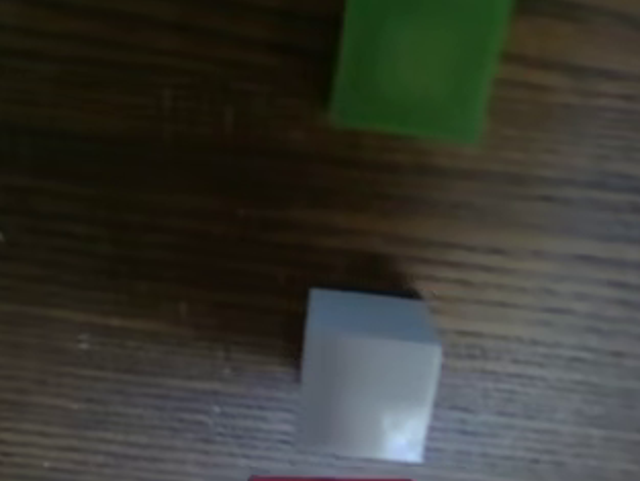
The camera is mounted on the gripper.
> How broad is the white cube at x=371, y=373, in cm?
2.6
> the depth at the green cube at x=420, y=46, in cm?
10.5
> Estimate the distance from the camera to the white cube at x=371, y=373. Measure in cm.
12.4
